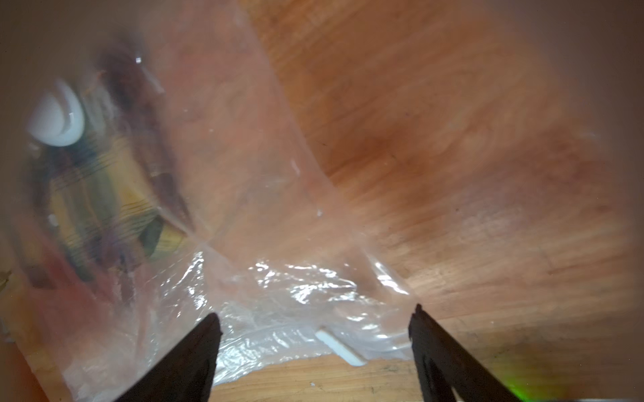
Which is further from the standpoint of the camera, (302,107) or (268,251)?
(268,251)

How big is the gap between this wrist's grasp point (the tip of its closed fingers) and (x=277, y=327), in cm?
12.3

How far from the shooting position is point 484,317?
0.13 m

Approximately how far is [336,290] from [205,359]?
3.98 inches

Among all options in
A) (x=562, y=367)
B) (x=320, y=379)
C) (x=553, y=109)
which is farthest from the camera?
(x=320, y=379)

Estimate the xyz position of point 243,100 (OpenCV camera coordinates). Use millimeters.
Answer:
(-50, -63, 157)

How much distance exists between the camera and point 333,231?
156mm

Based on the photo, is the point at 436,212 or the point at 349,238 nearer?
the point at 436,212

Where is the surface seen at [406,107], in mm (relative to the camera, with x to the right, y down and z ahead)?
(49, -46, 123)

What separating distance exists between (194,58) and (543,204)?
0.23 metres

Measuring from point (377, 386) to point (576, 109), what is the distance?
200mm

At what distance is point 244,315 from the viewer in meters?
0.21

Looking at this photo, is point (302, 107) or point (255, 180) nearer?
point (302, 107)

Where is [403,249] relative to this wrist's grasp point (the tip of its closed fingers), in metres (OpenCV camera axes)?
(0.054, -0.020, 0.047)

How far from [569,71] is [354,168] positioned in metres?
0.10

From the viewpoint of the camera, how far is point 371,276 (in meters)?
0.15

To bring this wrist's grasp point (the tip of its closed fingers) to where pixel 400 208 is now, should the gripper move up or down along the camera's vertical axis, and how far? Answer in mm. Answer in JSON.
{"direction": "up", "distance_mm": 44}

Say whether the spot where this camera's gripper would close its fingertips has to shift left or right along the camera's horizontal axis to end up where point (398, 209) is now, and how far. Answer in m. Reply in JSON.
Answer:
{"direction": "right", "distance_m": 0.050}

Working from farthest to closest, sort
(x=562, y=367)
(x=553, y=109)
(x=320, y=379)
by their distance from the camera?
1. (x=320, y=379)
2. (x=562, y=367)
3. (x=553, y=109)

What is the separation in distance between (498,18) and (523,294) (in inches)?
5.14

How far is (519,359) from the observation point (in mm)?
132

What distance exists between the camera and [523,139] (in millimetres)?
108

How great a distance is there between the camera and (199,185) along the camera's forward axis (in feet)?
0.62

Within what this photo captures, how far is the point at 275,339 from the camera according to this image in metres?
0.20

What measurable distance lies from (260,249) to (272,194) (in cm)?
4.7

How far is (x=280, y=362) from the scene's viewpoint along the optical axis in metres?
0.21

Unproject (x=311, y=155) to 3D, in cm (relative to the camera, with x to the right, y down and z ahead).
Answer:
(-0.3, -2.6, 14.9)
